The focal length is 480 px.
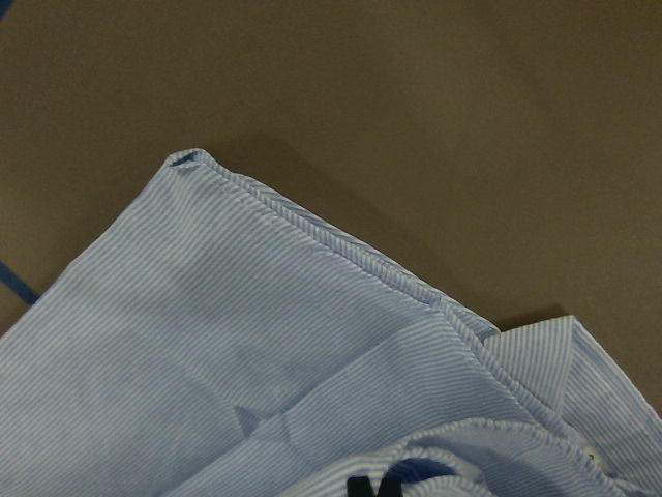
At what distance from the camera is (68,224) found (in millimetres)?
235

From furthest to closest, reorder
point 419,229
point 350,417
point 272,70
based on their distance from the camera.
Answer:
point 350,417 > point 419,229 > point 272,70

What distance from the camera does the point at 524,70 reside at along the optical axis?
0.20 m

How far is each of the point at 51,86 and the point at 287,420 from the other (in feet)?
0.65

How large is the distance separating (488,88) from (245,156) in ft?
0.36

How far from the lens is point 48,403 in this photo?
26.2cm

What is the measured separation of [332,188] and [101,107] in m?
0.11

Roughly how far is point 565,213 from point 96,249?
0.725ft

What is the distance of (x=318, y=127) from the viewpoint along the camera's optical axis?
20.9 centimetres

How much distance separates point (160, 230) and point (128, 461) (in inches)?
5.60

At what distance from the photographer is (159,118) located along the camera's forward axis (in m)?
0.21

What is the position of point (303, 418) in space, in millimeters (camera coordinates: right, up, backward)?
(-15, -91, -253)

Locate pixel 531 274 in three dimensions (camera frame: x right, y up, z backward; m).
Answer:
(0.095, -0.013, -0.228)

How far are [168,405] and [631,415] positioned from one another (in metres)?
0.24

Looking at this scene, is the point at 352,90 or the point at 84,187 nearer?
the point at 352,90

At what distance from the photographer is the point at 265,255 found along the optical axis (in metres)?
0.22

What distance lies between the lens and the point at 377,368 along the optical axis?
24.0cm

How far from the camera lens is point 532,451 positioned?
0.717ft

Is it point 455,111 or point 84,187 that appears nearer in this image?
point 455,111

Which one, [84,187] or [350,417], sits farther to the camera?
[350,417]

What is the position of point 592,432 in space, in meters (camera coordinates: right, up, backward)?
(0.132, -0.094, -0.242)

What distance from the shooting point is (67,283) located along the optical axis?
0.789 feet

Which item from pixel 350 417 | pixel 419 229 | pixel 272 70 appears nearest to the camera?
pixel 272 70
